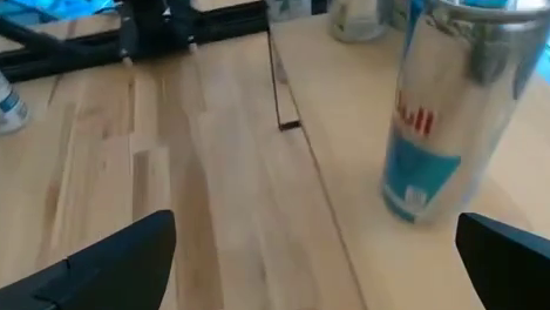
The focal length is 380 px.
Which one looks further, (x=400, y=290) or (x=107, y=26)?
(x=107, y=26)

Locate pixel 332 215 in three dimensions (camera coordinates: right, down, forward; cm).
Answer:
(3.6, 3.8, 23.6)

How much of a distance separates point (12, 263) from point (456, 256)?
0.428 metres

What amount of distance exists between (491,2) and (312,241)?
0.968ft

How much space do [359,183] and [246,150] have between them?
0.250 metres

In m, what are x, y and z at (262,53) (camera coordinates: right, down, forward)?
(-0.020, -0.164, 0.616)

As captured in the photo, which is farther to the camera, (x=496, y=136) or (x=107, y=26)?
(x=107, y=26)

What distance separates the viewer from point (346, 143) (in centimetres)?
27.0

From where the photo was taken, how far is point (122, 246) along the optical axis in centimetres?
8.0

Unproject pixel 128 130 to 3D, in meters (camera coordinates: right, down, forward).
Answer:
(-0.198, -0.033, 0.524)

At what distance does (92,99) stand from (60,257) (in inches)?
10.42

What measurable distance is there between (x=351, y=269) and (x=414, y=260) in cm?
3.5

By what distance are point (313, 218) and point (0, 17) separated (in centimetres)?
54.1

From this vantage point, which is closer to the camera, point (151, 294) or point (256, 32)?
point (151, 294)

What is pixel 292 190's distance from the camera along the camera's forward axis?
0.429 metres

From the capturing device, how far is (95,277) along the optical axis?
0.068 m

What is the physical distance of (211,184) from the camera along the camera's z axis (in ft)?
1.465

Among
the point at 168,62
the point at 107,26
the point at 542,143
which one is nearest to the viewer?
the point at 542,143

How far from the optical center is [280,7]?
0.468m

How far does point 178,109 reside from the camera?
54.3cm

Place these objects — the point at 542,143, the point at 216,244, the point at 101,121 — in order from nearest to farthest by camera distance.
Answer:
the point at 542,143
the point at 216,244
the point at 101,121

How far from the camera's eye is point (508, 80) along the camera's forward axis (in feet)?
0.462

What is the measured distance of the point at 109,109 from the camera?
55.8 cm
